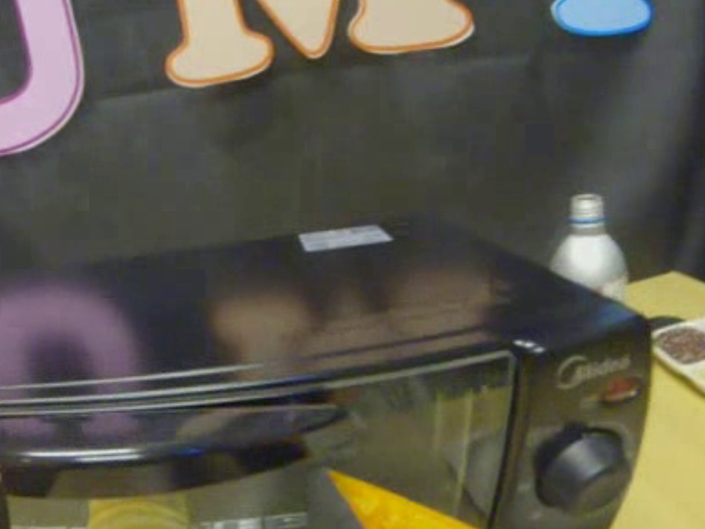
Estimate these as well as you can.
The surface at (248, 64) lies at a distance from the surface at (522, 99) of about 319 mm.
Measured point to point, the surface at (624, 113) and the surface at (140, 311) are 671 mm apart.
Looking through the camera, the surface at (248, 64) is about 598 mm away.
